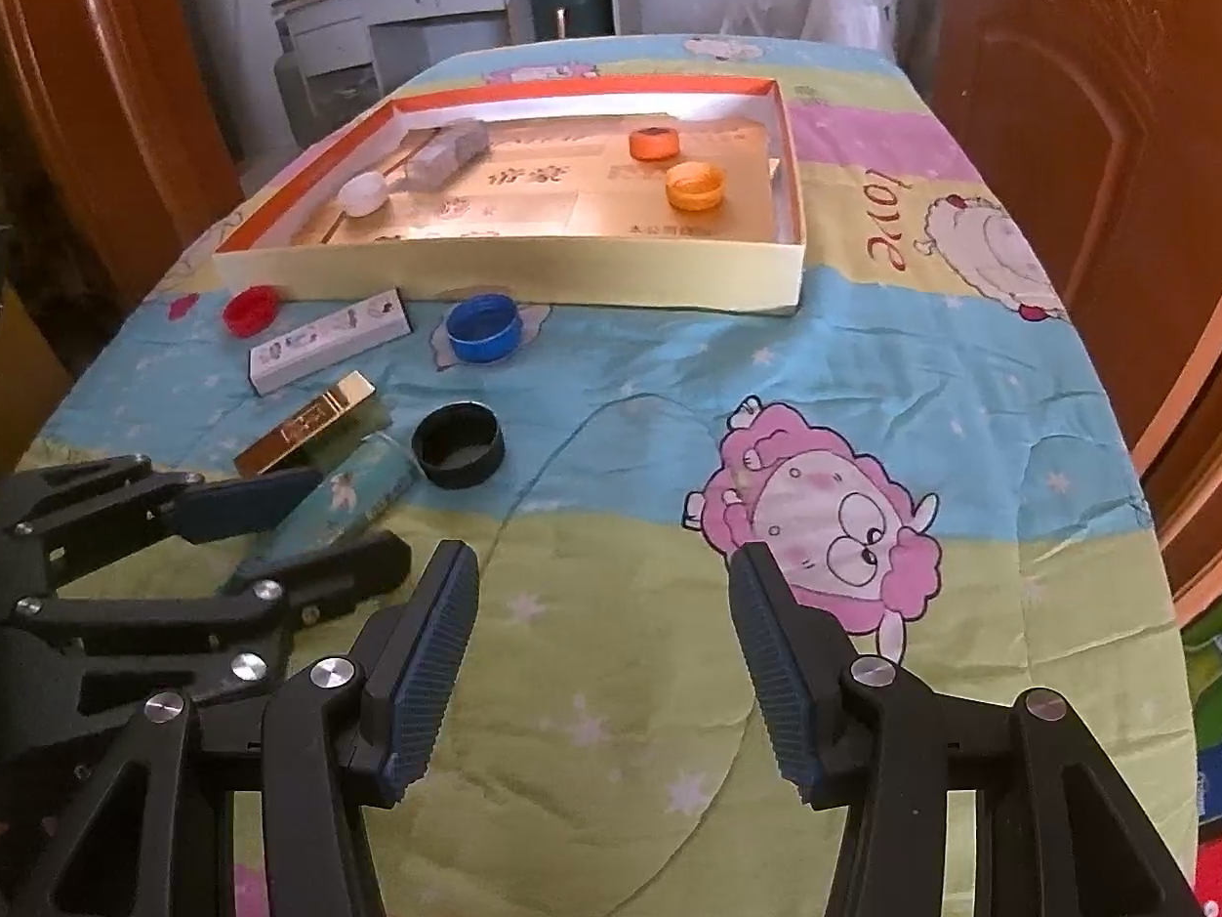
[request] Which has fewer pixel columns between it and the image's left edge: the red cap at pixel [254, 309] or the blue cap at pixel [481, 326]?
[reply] The red cap
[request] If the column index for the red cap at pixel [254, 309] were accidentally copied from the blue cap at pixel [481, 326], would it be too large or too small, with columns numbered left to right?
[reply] Too large
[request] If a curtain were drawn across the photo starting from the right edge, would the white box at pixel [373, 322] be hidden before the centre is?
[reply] No
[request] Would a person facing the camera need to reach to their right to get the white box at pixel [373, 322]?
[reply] Yes
